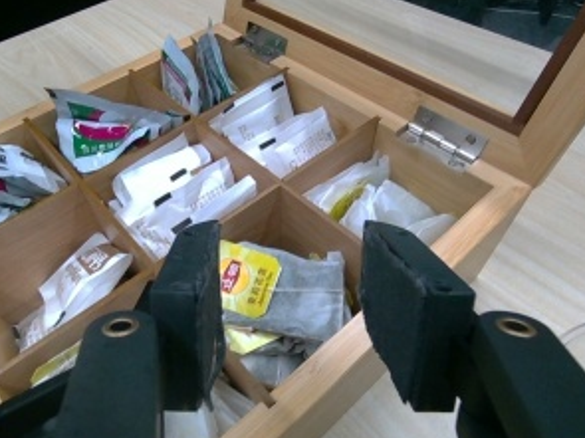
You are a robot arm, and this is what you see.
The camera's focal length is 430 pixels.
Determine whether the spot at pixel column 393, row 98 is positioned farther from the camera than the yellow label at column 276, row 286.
Yes.

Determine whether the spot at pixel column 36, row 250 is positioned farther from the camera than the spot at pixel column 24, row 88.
No.

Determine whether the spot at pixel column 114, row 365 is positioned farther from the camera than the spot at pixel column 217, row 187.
No.

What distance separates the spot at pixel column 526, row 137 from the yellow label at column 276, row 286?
~5.0 in.

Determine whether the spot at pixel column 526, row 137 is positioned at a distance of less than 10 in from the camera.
Yes.

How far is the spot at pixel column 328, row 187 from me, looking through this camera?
~8.7 in.

